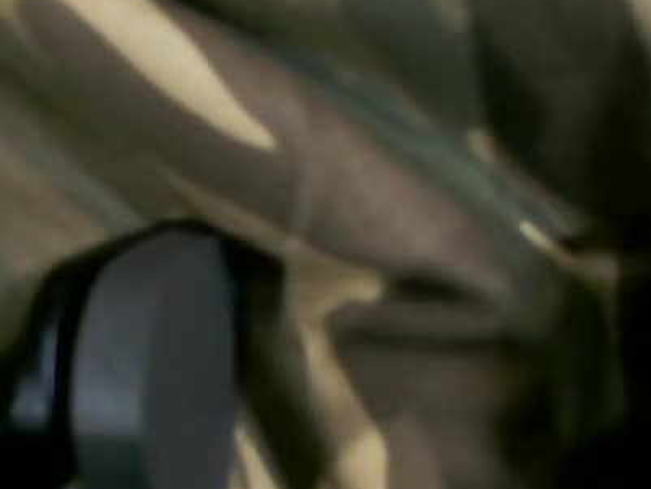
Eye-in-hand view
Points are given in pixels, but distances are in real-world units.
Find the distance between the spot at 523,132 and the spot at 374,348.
2.9 centimetres.
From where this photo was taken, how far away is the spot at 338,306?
9.7 centimetres.
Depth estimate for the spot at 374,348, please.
9.7 centimetres.
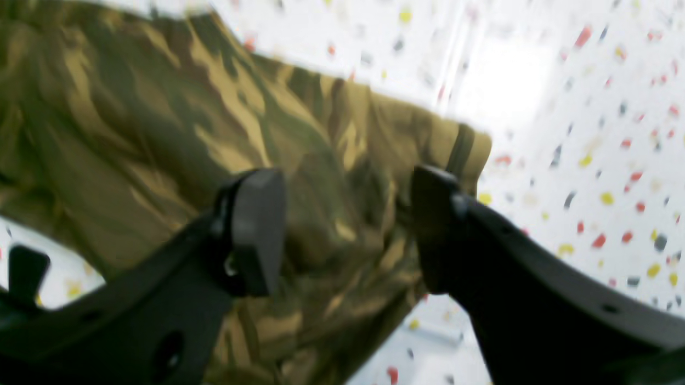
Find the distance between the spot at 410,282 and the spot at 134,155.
21.1 centimetres.
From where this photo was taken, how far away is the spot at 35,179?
19.9 centimetres.
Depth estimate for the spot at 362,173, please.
21.5 centimetres.
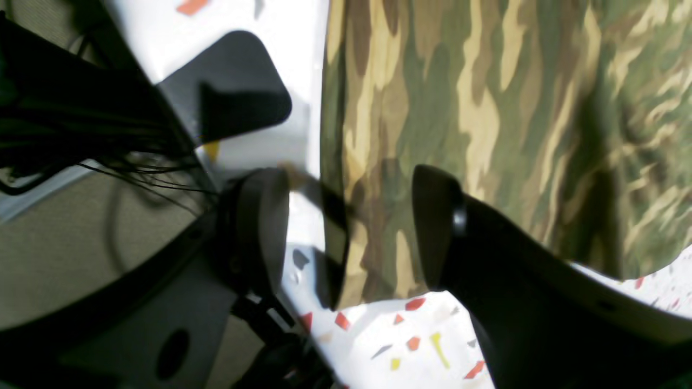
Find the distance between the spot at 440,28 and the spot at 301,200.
10.1 centimetres.
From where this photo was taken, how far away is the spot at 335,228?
13.4 centimetres.
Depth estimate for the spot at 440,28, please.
13.5 centimetres.
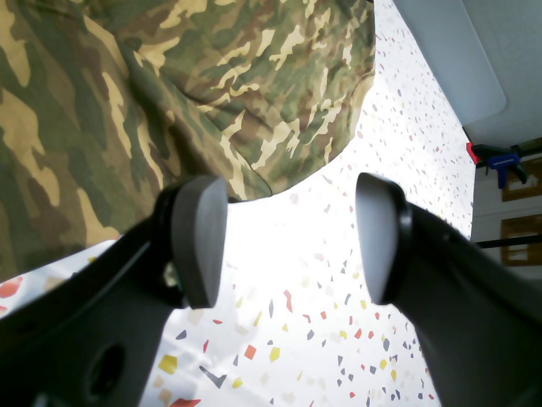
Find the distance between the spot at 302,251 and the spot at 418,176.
32.7 centimetres.
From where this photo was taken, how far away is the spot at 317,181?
35.2 centimetres.
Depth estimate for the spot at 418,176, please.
52.9 centimetres.
